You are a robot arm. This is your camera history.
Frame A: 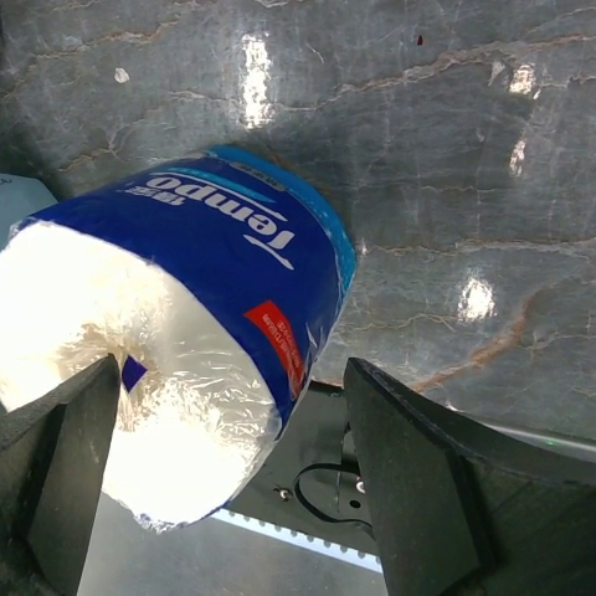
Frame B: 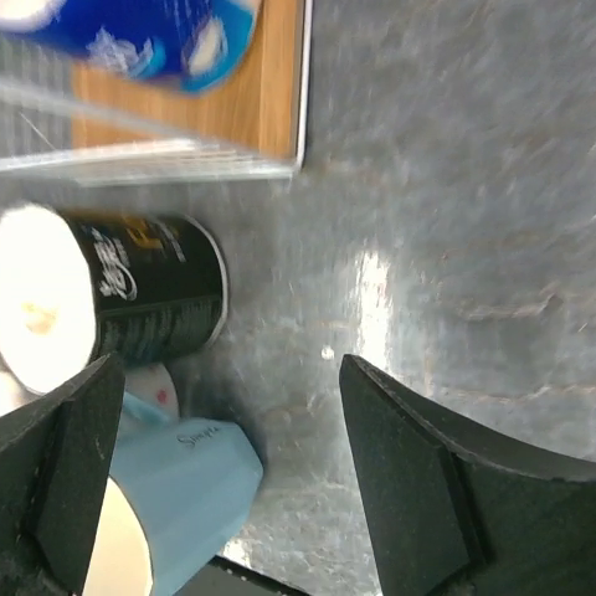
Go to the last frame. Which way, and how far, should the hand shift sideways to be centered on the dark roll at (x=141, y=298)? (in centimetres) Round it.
5 left
